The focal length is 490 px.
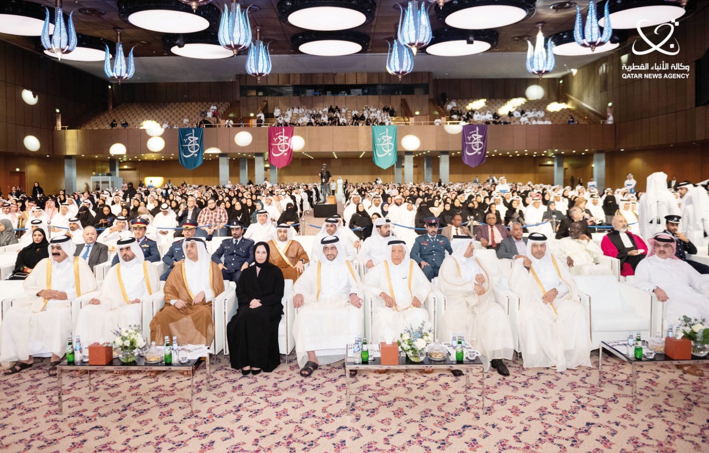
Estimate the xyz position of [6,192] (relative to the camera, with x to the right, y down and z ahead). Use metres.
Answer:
(-14.99, -1.48, 21.25)

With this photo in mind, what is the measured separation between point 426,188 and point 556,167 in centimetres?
968

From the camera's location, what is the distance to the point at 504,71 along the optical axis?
87.8ft

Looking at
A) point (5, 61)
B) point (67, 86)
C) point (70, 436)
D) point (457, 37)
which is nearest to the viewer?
point (70, 436)

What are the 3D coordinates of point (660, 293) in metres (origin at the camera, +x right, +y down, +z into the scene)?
(2.79, 0.61, 4.49)

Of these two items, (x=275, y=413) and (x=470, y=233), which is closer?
(x=275, y=413)

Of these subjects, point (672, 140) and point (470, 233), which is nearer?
point (470, 233)

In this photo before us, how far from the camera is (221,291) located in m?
4.94

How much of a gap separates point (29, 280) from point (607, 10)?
13.0 metres

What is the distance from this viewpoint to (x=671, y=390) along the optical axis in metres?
3.96

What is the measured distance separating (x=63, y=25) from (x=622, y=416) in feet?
41.6

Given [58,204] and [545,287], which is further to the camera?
[58,204]

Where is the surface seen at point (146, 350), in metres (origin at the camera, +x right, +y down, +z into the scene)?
(-1.57, 0.94, 3.73)

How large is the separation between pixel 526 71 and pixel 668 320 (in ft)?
80.3

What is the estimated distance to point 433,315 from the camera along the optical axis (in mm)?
4621

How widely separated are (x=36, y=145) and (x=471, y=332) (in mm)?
23313

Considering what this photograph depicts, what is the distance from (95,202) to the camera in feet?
50.9

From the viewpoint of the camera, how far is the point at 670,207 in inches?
281

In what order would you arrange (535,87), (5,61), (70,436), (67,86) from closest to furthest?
(70,436) → (5,61) → (67,86) → (535,87)

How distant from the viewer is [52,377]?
14.3 ft

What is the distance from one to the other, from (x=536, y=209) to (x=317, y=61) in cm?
1701

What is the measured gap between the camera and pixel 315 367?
449 centimetres

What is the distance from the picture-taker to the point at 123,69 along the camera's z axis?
44.8 ft
